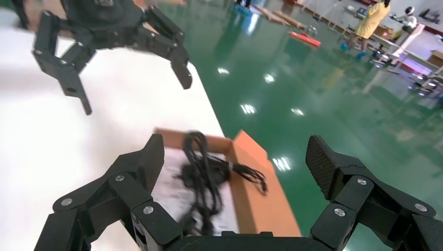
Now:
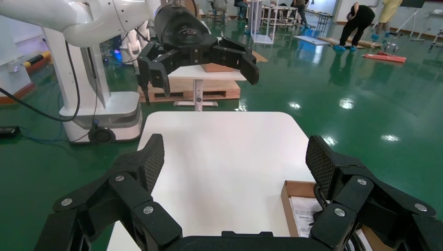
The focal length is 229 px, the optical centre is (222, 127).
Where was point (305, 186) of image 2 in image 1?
[179, 136]
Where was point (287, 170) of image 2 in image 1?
[168, 121]
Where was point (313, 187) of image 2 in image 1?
[188, 140]
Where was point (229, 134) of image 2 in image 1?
[109, 74]
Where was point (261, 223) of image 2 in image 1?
hidden
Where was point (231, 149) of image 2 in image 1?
[106, 91]
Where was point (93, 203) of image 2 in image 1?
on the gripper
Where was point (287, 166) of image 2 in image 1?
[169, 116]
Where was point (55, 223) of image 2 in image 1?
on the gripper
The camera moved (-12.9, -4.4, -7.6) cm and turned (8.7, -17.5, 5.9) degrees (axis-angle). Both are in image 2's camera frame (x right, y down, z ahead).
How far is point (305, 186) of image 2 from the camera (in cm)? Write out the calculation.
Match in image 1: (179, 136)
Lens distortion: small
Corrected for the turn = (179, 136) rotated by (-8.7, 17.5, -5.9) degrees = (252, 172)
Shift in x = 252 - 305 = -53 px
Pixels from centre = 252 - 222 = 30 px
Depth = (focal length · move right - pixels from centre · move ahead) / shift = (229 · (-12.9) - 30 · (-7.6)) / (-53) = (-2954.1 - (-228)) / (-53) = -2726.1 / (-53) = 51.4 cm
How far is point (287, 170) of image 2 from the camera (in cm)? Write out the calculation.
Match in image 1: (168, 121)
Lens distortion: small
Corrected for the turn = (168, 121) rotated by (-8.7, 17.5, -5.9) degrees = (240, 158)
Shift in x = 240 - 287 = -47 px
Pixels from centre = 240 - 222 = 18 px
Depth = (focal length · move right - pixels from centre · move ahead) / shift = (229 · (-12.9) - 18 · (-7.6)) / (-47) = (-2954.1 - (-136.8)) / (-47) = -2817.3 / (-47) = 59.9 cm
